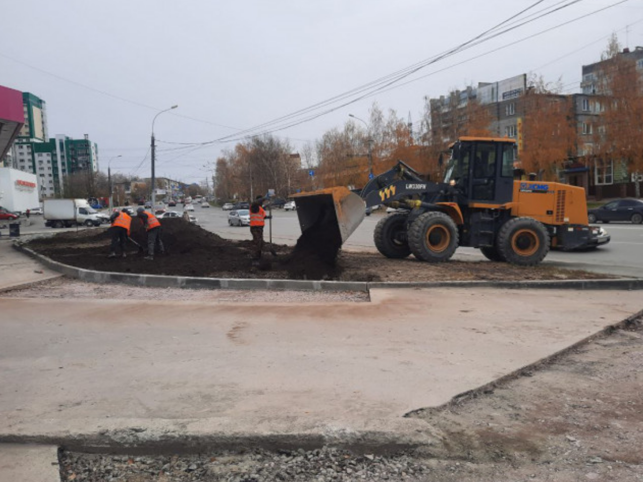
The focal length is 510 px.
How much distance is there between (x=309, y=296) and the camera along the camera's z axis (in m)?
9.12

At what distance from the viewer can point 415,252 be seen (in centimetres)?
1245

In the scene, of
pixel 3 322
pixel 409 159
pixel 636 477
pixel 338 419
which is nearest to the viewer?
pixel 636 477

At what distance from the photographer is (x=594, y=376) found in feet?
16.3

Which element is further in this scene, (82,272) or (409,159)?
(409,159)

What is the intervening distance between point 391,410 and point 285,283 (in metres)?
5.90

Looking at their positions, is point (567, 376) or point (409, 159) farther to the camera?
point (409, 159)

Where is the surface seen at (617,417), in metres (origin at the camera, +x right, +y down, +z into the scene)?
(2.32, 1.38, 4.03)

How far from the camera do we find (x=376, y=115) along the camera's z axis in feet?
199

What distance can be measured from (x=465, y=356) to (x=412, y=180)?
8121 mm

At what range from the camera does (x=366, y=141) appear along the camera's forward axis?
196 ft

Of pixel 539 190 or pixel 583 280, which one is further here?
pixel 539 190

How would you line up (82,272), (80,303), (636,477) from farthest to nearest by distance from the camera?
(82,272), (80,303), (636,477)

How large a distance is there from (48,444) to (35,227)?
52838mm

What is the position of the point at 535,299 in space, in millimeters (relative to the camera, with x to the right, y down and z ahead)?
(3616, 991, 8695)

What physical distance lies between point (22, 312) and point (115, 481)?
5906mm

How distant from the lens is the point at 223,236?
90.9ft

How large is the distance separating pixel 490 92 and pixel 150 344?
7564cm

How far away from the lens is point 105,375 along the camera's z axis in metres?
4.98

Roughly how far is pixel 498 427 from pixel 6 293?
32.4 feet

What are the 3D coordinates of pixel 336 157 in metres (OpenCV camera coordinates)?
(1.99, -11.27, 69.62)

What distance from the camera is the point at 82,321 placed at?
738 cm

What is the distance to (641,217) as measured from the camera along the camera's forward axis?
2838cm
